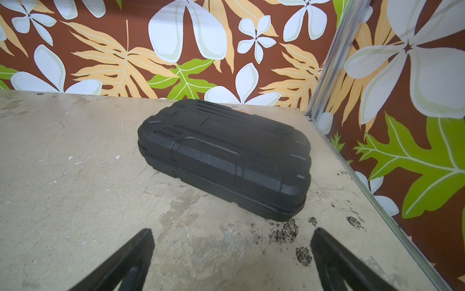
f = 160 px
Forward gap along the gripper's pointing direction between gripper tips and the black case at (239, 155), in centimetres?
11.4 centimeters
